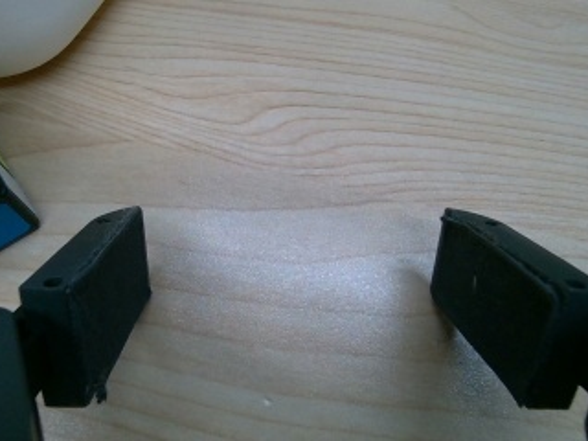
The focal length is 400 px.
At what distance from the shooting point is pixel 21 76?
0.426 ft

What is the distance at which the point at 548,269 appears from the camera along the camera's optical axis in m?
0.07

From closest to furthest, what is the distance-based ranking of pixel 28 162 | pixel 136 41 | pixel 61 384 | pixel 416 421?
pixel 61 384 < pixel 416 421 < pixel 28 162 < pixel 136 41

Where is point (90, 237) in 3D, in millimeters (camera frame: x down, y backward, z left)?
(3, -72, 38)

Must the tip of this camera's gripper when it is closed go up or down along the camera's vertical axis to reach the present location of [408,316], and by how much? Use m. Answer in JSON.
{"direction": "down", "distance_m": 0.018}

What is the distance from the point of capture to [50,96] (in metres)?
0.13

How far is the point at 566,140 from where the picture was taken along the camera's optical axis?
0.14 m

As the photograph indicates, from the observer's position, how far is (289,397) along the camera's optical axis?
9.2 centimetres

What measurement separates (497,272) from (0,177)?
0.364 ft

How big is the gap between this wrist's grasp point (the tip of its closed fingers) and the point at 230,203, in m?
0.02

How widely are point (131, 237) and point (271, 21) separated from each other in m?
0.11

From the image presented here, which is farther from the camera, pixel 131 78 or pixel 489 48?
pixel 489 48

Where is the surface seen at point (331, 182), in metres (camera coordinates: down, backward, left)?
(-0.011, -0.121, -0.011)

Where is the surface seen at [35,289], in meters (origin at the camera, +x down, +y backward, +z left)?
(0.010, -0.057, 0.039)

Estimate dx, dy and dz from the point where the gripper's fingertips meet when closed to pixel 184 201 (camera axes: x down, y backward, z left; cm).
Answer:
(-1.2, -0.1, 3.0)

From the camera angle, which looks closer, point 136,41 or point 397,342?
point 397,342

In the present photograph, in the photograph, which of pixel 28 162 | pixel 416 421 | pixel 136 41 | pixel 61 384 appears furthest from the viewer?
pixel 136 41

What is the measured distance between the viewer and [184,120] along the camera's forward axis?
12.7 cm

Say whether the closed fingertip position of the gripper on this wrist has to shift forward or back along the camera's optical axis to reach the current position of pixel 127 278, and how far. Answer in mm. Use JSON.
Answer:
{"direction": "back", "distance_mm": 35}

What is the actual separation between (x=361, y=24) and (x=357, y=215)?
0.275 feet

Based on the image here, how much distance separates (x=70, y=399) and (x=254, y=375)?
0.04 meters

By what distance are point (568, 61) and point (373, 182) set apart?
0.311ft

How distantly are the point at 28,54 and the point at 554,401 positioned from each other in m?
0.16

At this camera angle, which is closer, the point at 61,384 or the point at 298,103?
the point at 61,384

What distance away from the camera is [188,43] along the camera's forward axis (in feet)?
0.47

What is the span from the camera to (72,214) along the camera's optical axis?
0.355 feet

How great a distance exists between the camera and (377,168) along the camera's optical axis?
12.5cm
